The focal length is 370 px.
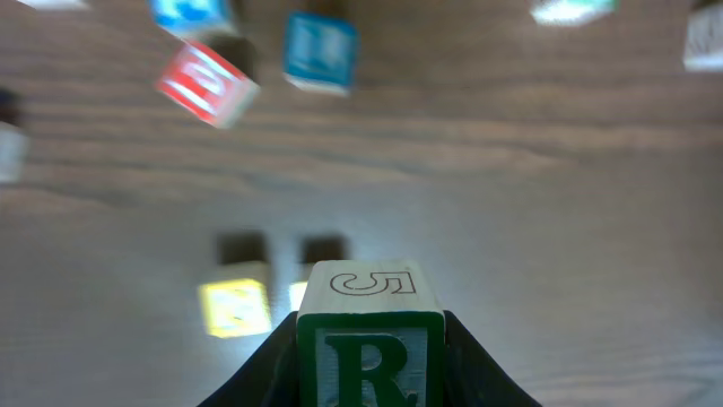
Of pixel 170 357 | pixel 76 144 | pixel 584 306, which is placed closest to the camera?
pixel 76 144

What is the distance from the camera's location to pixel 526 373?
25.7 cm

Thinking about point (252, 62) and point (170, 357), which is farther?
point (170, 357)

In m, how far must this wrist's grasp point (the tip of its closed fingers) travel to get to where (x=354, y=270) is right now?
0.02

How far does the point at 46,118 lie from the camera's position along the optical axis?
0.653 ft

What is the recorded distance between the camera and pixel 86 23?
0.635ft

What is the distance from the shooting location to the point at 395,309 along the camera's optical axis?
7.6 cm

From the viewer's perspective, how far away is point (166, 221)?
215 mm

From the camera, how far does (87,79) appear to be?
7.80 inches

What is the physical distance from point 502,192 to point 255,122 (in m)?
0.16

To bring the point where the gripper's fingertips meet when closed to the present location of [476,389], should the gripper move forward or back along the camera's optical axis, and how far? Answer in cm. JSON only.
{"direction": "back", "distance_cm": 3.5}

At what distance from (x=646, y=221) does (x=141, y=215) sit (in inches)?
12.77

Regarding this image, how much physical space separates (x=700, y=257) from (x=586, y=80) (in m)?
0.15

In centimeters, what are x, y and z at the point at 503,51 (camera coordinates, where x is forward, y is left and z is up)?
(21.9, -8.3, 9.1)

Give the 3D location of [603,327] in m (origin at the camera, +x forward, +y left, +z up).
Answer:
(0.258, -0.170, -0.087)

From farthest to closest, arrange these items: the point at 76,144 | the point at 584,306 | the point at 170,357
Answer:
the point at 584,306, the point at 170,357, the point at 76,144

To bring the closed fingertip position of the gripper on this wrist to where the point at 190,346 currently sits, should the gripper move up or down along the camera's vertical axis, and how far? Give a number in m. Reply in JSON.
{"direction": "down", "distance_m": 0.056}

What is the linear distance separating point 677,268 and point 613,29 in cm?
17.0

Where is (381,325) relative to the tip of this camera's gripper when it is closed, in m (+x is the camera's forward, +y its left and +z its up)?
(-0.021, -0.004, 0.009)

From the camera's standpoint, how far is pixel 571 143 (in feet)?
0.76

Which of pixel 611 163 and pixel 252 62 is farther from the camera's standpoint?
pixel 611 163

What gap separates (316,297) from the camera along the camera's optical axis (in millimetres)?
81

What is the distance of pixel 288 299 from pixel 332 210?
63 millimetres

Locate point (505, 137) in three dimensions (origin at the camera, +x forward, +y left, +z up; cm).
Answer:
(22.8, -8.8, 4.1)

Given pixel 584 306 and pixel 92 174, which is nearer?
pixel 92 174

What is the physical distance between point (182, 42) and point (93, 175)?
0.298 feet

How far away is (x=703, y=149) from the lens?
243 mm
